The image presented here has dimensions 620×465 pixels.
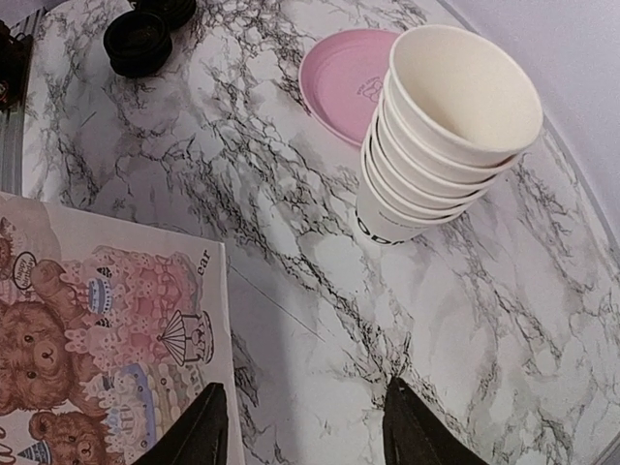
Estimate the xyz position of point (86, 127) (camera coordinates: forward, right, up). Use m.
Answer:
(0.362, -0.282, 0.135)

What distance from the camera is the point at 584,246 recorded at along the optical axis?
1.058ft

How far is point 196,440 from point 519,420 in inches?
14.15

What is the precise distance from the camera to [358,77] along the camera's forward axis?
37.7 cm

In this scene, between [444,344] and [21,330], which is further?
[444,344]

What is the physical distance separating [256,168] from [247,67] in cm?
15.1

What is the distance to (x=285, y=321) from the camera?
0.30 m

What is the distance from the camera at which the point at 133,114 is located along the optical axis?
36.6 centimetres

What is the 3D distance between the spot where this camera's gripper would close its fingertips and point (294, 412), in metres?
0.21

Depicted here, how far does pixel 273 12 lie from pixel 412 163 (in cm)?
40.2

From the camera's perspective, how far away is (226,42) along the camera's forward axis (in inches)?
15.89

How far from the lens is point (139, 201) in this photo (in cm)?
33.1

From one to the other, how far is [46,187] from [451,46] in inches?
17.73

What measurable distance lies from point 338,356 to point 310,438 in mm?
83

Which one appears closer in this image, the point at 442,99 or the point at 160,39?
the point at 442,99

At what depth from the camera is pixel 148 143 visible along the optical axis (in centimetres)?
35.3

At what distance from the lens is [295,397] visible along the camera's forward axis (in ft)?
0.91

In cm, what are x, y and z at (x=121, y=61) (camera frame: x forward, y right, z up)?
(34.4, -22.8, 21.4)

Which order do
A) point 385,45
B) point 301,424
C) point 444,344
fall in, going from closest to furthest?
1. point 301,424
2. point 444,344
3. point 385,45

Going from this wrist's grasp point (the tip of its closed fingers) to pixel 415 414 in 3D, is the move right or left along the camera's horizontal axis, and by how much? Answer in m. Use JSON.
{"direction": "right", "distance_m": 0.027}

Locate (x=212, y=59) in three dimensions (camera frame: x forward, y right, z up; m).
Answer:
(0.393, -0.118, 0.226)

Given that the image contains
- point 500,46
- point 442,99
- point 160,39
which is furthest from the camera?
point 500,46

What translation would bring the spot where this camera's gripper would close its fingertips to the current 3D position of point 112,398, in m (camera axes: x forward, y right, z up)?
(0.044, -0.098, -0.034)

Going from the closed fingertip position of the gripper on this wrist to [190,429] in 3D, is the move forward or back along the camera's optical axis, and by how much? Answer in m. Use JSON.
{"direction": "back", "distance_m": 0.028}

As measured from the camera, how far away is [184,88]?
1.237ft

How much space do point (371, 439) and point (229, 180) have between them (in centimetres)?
29.1

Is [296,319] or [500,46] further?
[500,46]
